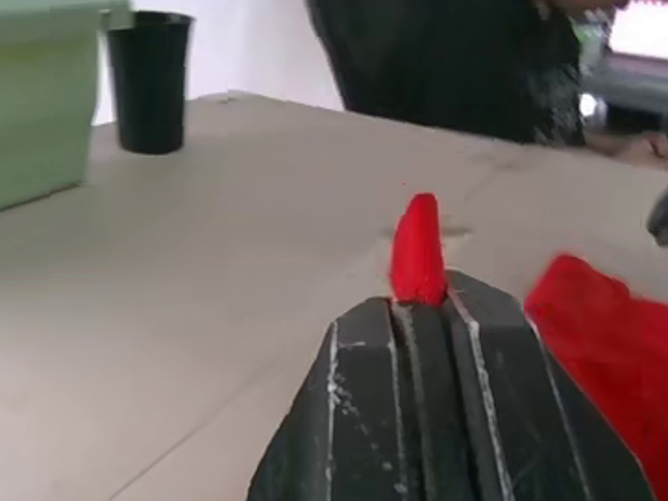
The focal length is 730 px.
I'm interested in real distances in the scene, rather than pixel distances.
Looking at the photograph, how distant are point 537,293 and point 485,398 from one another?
12.79 inches

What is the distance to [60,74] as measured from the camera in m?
0.47

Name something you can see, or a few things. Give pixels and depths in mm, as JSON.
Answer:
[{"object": "seated person", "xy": [569, 6], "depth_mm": 1029}]

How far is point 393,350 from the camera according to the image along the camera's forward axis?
0.07 m

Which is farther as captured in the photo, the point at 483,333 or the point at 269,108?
the point at 269,108

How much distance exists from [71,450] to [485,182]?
0.42 m

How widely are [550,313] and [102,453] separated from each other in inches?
8.45

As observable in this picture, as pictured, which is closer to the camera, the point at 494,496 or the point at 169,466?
the point at 494,496

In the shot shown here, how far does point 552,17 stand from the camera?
3.486ft

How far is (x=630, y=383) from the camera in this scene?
31.0cm

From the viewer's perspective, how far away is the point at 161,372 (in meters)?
0.33

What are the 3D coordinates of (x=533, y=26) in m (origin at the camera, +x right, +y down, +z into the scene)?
(0.285, -0.319, 1.040)

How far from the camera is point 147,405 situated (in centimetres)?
30.2

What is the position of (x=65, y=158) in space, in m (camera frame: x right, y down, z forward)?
(-0.183, -0.063, 0.500)

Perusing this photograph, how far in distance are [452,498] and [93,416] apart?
10.30 inches

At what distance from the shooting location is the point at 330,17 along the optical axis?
1.10 metres

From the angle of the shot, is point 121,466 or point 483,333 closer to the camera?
point 483,333

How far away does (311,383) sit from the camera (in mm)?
71
